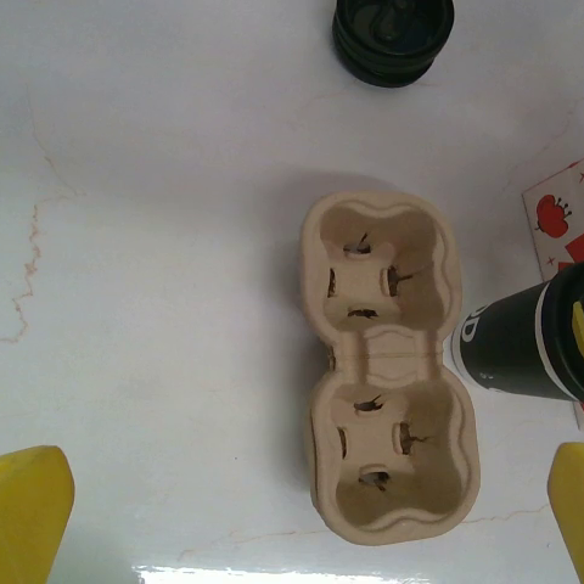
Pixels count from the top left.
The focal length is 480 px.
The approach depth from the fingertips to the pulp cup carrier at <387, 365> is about 0.171 m.
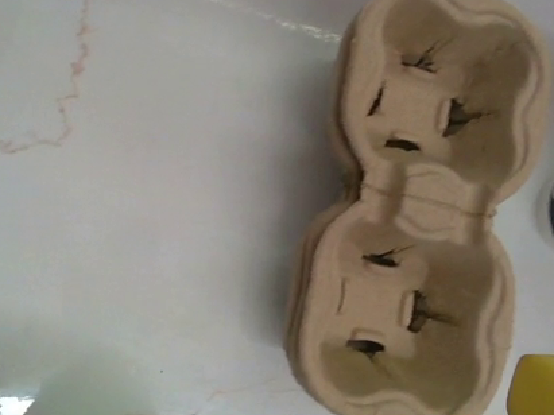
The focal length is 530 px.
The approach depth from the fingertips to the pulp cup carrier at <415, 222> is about 0.148 m.
